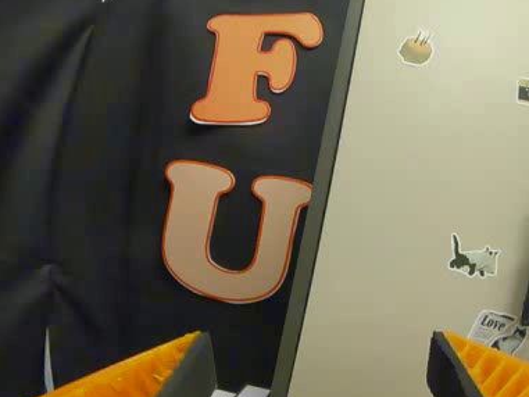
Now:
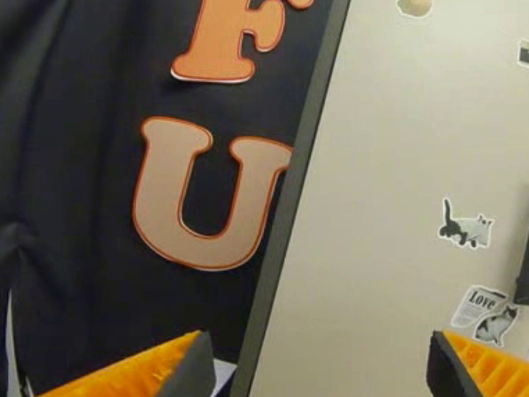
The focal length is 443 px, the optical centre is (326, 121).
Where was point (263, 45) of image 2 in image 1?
[276, 86]
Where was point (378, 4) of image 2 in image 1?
[381, 53]
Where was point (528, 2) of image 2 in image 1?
[524, 38]
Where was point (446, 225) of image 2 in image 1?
[455, 258]
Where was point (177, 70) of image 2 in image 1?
[195, 114]
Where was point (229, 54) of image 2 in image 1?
[245, 97]
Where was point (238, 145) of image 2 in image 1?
[259, 184]
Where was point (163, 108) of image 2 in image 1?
[185, 152]
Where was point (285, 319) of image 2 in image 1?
[311, 344]
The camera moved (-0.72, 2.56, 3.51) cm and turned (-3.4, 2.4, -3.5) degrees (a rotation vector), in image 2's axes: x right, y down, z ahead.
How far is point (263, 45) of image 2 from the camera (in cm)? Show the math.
Same point in image 1: (276, 86)
Lens distortion: too large to triangulate
Depth ~ 88.4 cm
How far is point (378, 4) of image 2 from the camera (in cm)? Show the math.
Same point in image 1: (381, 53)
Lens distortion: too large to triangulate
Depth ~ 43.1 cm
